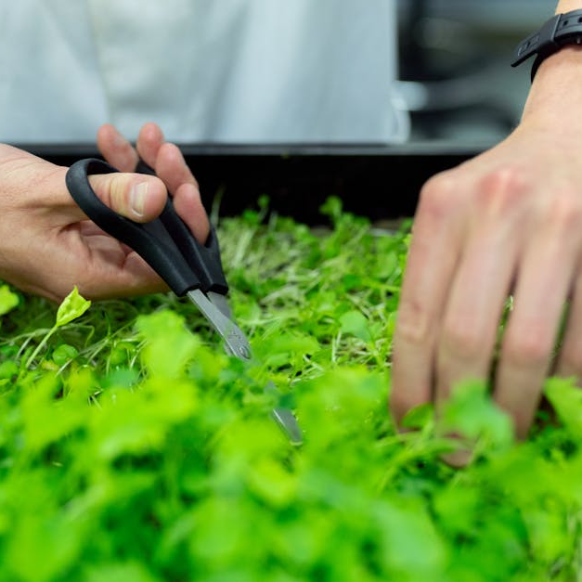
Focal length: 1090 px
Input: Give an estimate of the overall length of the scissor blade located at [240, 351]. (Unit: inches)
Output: Around 3.6 in, longest side.
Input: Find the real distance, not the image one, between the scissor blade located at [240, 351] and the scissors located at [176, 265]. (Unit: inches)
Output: Best guess: 2.1 in.
